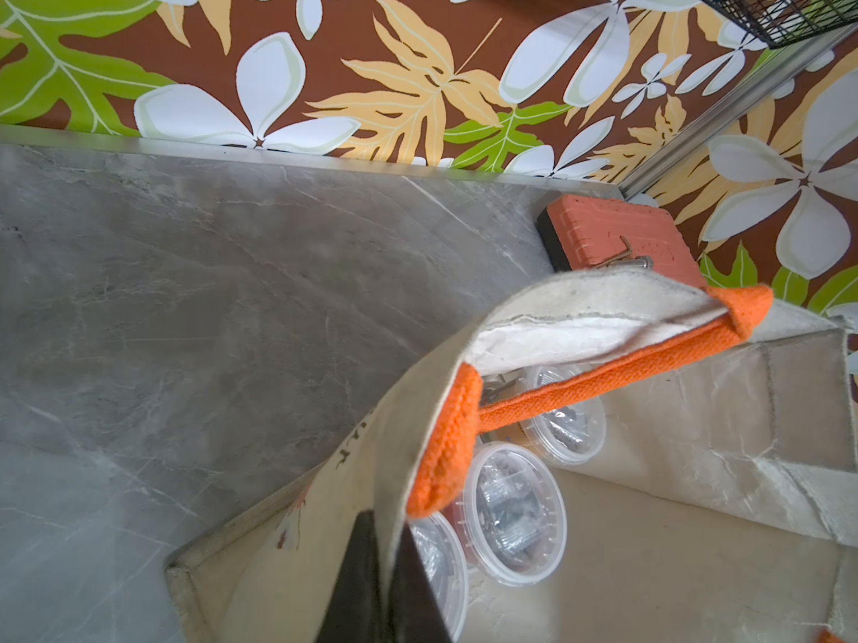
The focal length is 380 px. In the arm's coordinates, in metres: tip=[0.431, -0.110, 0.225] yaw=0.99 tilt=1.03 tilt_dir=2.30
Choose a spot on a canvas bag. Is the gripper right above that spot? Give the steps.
Canvas bag: pixel (736, 539)
Spot straight below the gripper: (261, 545)
Offset right in the picture: about 0.271 m
Offset up in the picture: about 0.001 m
Picture right, in the arm's axes = (cos(yaw), sin(yaw)) = (cos(0.99), sin(0.99)) = (0.549, 0.836)
Picture up, in the arm's axes = (-sin(yaw), cos(yaw)) = (-0.836, 0.549)
Move = offset right * picture right + offset up * picture up = 0.271 * (0.549, 0.836) + 0.001 * (-0.836, 0.549) = (0.148, 0.227) m
New position = tip + move = (0.431, -0.110) + (0.148, 0.227) = (0.579, 0.117) m
Distance to move = sqrt(0.148^2 + 0.227^2) = 0.271 m
Lined up (within 0.02 m)? 0.271 >= 0.02, so no
